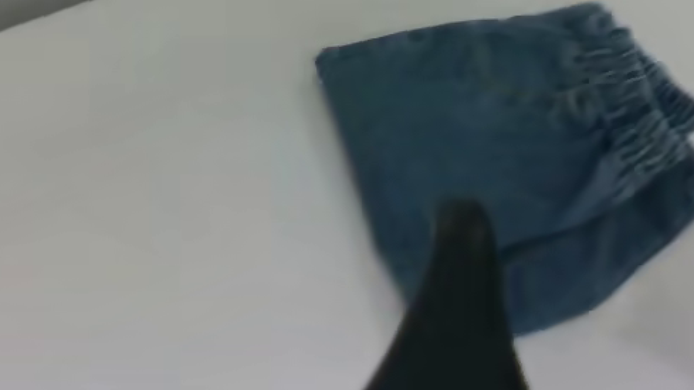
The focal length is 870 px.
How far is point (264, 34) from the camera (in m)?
0.735
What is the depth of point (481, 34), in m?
0.689
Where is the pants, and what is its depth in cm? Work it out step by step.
Pixel: (503, 132)
Endpoints: (362, 204), (692, 134)
Span in pixels = sqrt((692 - 362)^2 + (204 - 134)^2) = 337 px
True span ≈ 25.2 cm
Distance = focal length * true span / span in pixels = 870 * 25.2 / 337 = 65.1 cm
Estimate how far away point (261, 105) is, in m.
0.700
